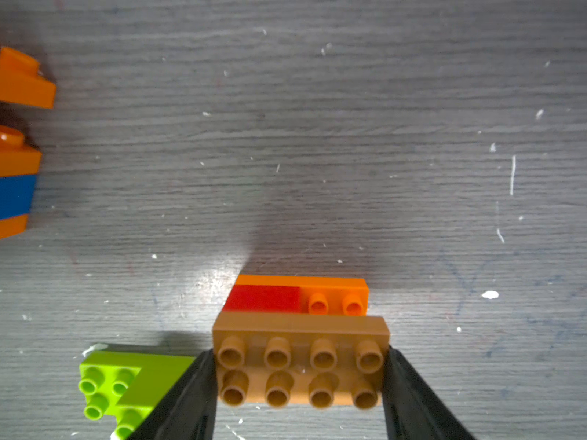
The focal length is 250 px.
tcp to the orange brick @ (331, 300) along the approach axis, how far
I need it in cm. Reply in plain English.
The forward distance from the fingertips along the gripper's axis to the orange brick @ (331, 300) is 2.0 cm.

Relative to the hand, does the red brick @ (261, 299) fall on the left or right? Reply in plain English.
Compared with the jaws, the red brick @ (261, 299) is off to the left.

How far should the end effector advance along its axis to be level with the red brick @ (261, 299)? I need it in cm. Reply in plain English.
Only counting the approach direction, the red brick @ (261, 299) is forward of the fingertip plane by 1.4 cm.

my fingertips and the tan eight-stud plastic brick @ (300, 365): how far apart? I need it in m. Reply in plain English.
Measured at the fingertips, my distance to the tan eight-stud plastic brick @ (300, 365) is 0.010 m.

